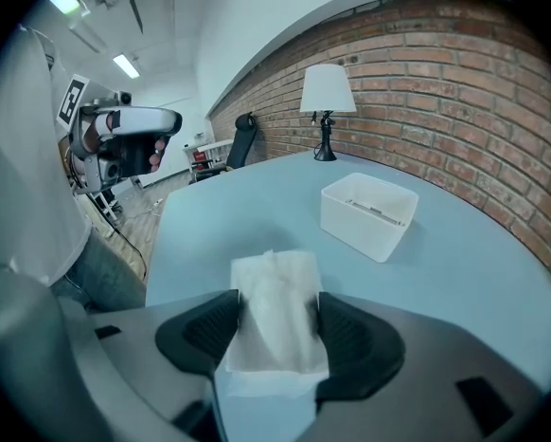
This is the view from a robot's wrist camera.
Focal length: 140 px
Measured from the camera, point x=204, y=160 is 1.430 m away.
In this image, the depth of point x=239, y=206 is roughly 0.334 m.
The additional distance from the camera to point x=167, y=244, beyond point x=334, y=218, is 0.054 m.
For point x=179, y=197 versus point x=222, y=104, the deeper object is point x=222, y=104.
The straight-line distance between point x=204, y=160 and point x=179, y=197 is 1.236 m.
